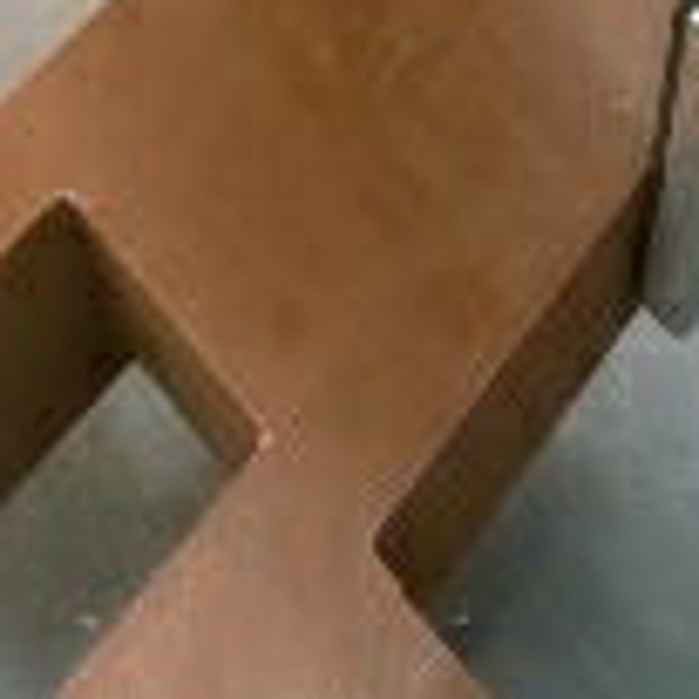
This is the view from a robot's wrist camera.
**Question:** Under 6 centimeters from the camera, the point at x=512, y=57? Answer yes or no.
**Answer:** No.

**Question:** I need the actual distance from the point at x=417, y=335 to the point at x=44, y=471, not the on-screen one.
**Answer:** 99 millimeters.

